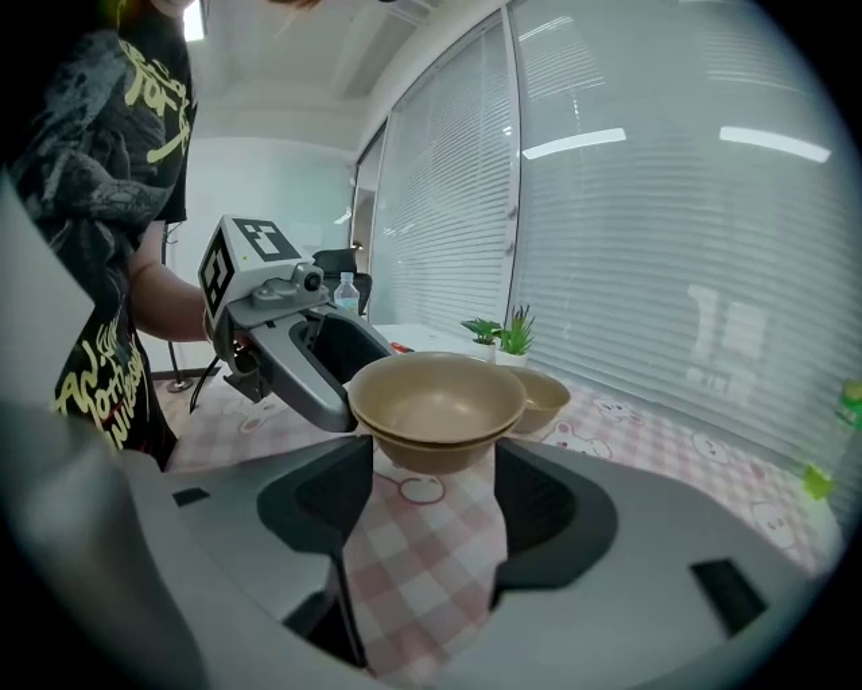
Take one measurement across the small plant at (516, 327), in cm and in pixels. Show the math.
Real span ≈ 8.6 cm
Edge pixels: (515, 353), (518, 307)
Apparent span = sqrt((518 - 515)^2 + (353 - 307)^2) = 46 px
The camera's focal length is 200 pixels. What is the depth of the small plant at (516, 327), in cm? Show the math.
Depth = focal length * real span / apparent span = 200 * 8.6 / 46 = 37.4 cm
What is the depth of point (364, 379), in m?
0.129
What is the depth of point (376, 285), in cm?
125.5
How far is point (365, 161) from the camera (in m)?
1.644
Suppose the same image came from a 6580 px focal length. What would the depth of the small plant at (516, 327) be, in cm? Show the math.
Depth = focal length * real span / apparent span = 6580 * 8.6 / 46 = 1230.2 cm
